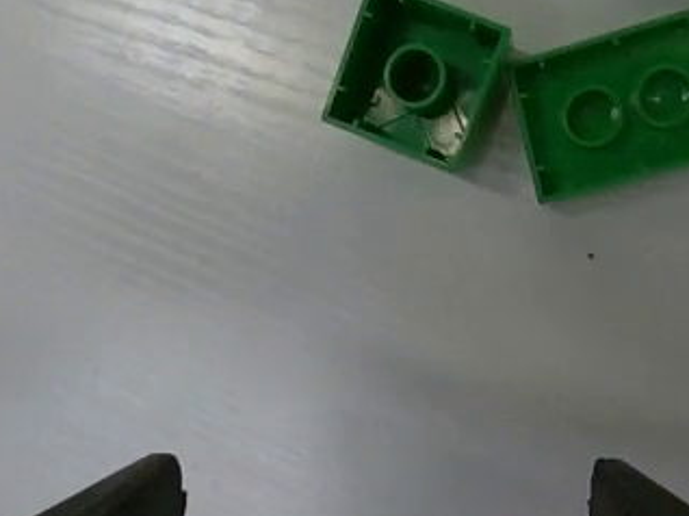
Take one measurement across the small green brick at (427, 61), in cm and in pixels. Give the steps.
Real size ~ 3.2 cm
Endpoints: (395, 148), (449, 6)
Size in pixels = sqrt((449 - 395)**2 + (148 - 6)**2) = 152 px
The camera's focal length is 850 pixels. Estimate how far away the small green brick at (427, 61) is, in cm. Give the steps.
Depth = focal length * real size / size in pixels = 850 * 3.2 / 152 = 17.9 cm
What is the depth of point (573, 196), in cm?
18.7
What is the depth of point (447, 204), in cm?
20.3
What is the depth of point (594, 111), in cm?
18.6
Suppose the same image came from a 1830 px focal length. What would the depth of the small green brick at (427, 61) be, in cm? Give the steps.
Depth = focal length * real size / size in pixels = 1830 * 3.2 / 152 = 38.5 cm
